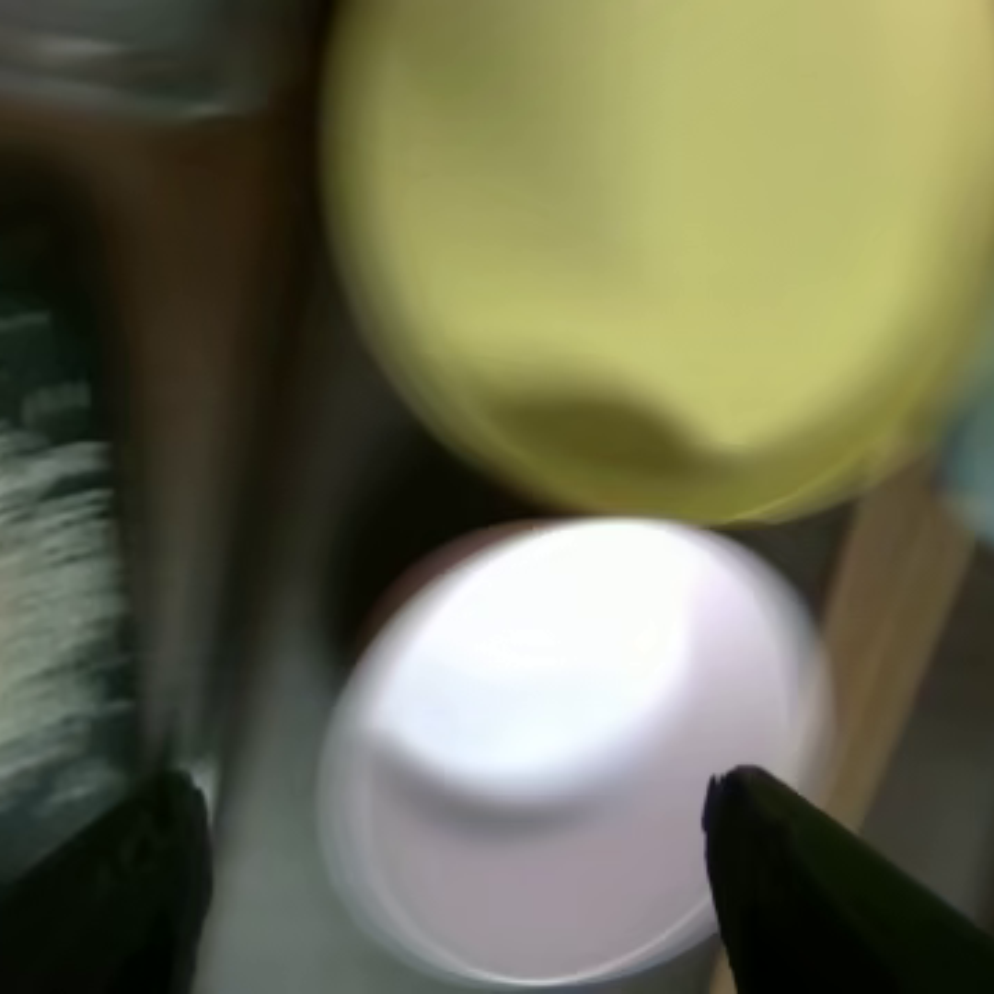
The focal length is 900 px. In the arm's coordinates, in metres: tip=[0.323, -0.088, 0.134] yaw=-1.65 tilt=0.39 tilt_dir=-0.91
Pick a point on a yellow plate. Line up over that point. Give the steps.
Yellow plate: at (686, 202)
Going straight down, the gripper lands at: (284, 527)
Error right in the picture ≈ 0.107 m
Error up in the picture ≈ 0.083 m
Picture right, in the arm's axes = (cos(yaw), sin(yaw)) = (cos(-1.65), sin(-1.65)) = (-0.079, -0.997)
Picture up, in the arm's axes = (-sin(yaw), cos(yaw)) = (0.997, -0.079)
Move = error right × picture right + error up × picture up = 0.107 × (-0.079, -0.997) + 0.083 × (0.997, -0.079) = (0.074, -0.113) m
New position = tip + move = (0.323, -0.088) + (0.074, -0.113) = (0.397, -0.201) m
Length of the move = √(0.074² + (-0.113)²) = 0.135 m
Already lined up (within 0.02 m)? 0.135 ≥ 0.02, so no
